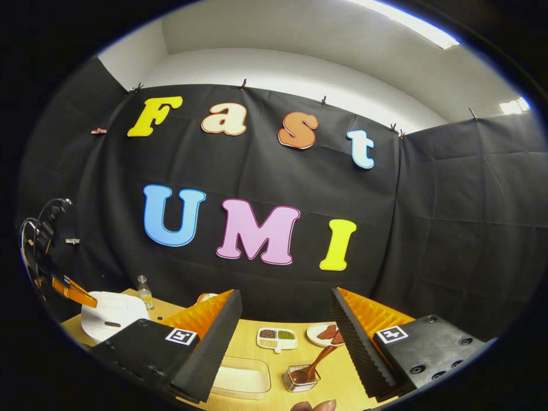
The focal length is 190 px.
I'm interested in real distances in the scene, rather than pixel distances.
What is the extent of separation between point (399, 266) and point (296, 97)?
49.21 inches

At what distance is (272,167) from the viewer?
85.1cm

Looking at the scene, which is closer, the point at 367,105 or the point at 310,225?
the point at 310,225

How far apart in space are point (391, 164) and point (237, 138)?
933 millimetres

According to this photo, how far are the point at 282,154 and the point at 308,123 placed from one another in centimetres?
27.4

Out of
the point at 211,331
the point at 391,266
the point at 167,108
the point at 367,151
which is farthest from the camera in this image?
the point at 367,151

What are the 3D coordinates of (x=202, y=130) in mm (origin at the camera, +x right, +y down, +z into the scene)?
(-375, -439, 819)

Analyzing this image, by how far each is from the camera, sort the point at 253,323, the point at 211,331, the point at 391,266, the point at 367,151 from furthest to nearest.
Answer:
the point at 367,151
the point at 391,266
the point at 253,323
the point at 211,331

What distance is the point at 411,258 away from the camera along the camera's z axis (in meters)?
0.729

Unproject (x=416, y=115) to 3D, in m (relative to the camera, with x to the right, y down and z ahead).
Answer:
(1.280, -0.966, 1.077)

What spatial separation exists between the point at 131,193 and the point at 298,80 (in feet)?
4.181

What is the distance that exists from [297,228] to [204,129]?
0.739 m

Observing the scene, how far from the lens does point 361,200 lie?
2.938ft

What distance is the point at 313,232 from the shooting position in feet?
2.792

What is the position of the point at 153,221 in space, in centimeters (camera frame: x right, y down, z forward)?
(-58.6, 8.4, 74.4)

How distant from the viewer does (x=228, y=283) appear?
794 mm

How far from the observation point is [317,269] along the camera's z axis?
84.2cm

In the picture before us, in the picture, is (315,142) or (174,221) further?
(315,142)

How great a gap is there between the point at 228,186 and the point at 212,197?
0.090 m

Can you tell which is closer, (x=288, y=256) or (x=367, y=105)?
(x=288, y=256)

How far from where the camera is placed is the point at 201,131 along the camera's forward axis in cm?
81.9

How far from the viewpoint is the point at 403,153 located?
947mm

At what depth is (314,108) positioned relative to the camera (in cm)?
91.6
